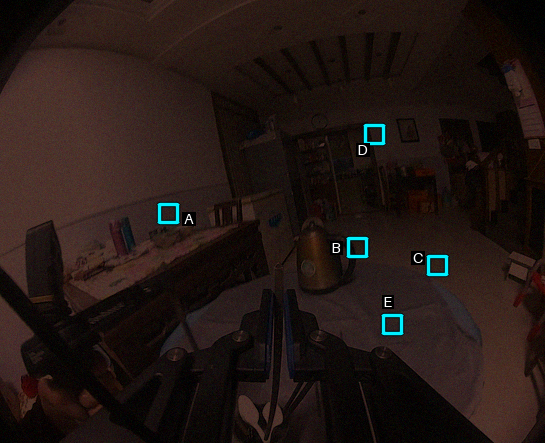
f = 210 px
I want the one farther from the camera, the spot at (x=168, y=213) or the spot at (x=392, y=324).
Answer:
the spot at (x=168, y=213)
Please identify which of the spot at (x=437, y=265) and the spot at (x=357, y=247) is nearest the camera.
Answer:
the spot at (x=437, y=265)
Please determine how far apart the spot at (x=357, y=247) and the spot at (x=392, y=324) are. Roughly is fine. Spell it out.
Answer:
two hundred twenty-eight centimetres
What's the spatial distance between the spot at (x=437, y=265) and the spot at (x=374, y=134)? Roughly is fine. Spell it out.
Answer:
three hundred forty-six centimetres
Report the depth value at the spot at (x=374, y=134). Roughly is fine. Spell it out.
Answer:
three hundred eighty-four centimetres
